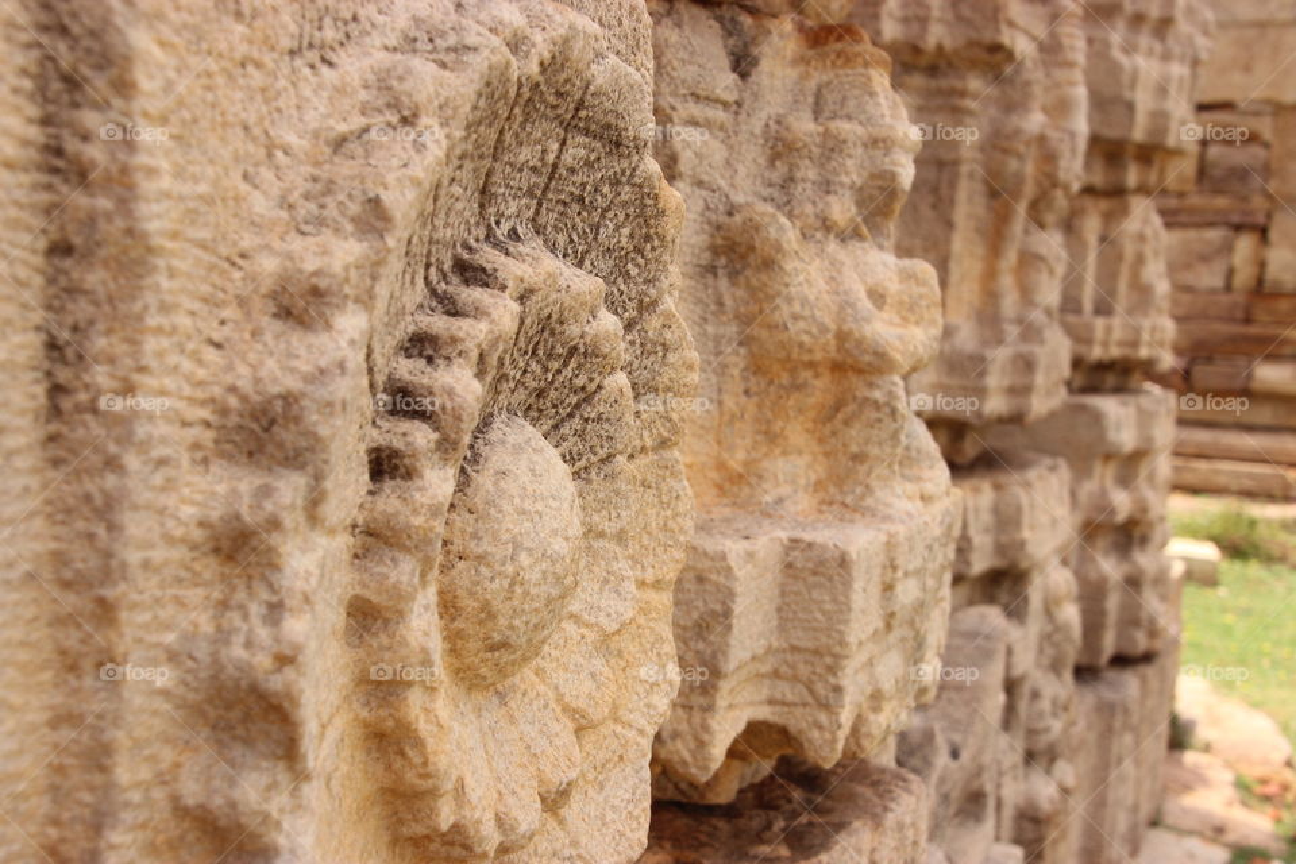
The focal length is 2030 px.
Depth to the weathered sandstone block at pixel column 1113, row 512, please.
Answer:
103.7 inches or so.
